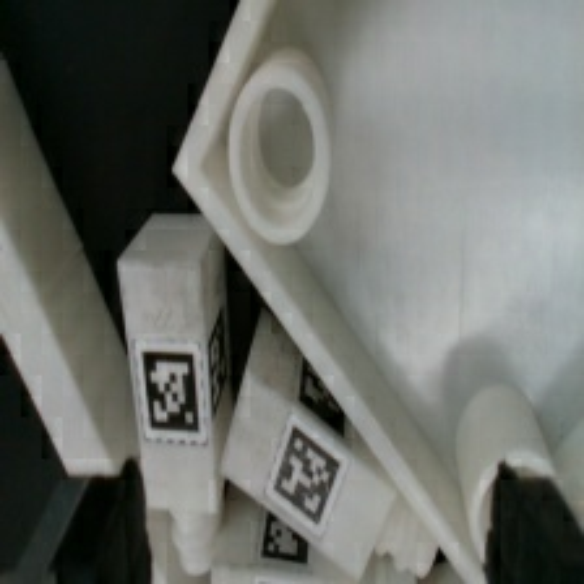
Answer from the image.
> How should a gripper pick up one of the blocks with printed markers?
Grip it gently by opposite flat sides.
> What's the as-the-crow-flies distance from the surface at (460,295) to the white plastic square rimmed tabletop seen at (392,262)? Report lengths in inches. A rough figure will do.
1 in
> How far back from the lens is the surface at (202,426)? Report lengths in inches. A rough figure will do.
6 in
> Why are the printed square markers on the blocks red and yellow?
They aren't red and yellow; the markers are black and white.
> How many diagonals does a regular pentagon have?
A regular pentagon has five diagonals.
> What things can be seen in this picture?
There is a rimmed white panel with round hollow fittings, several white blocks with printed markers, a long white piece at the left, and dark gripper fingers at the bottom.
